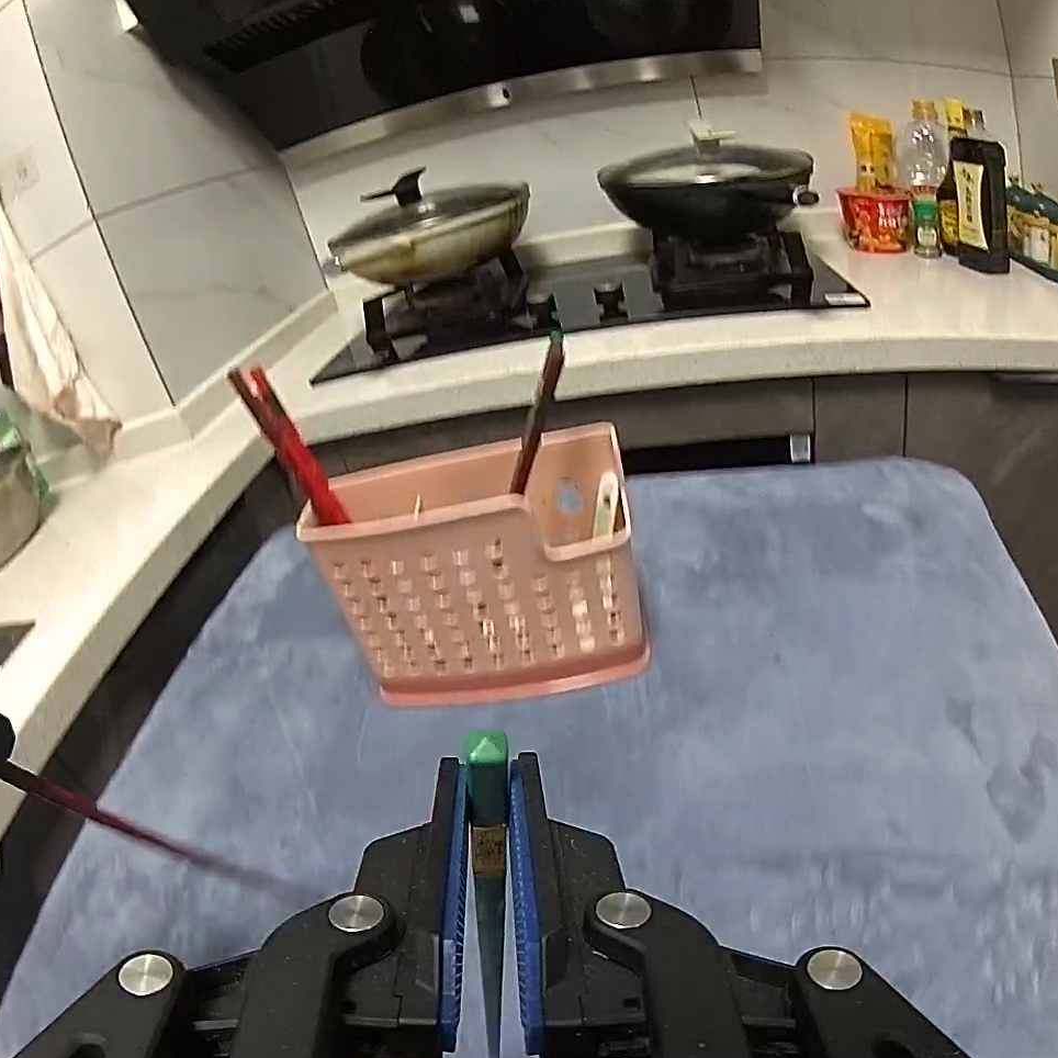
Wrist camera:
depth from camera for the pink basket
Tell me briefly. The z-distance from the camera to the pink basket is 39.4 cm.
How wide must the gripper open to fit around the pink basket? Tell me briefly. Side to side, the width of the pink basket is about 18.0 cm.
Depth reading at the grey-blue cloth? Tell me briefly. The distance between the lens and the grey-blue cloth is 34.2 cm.
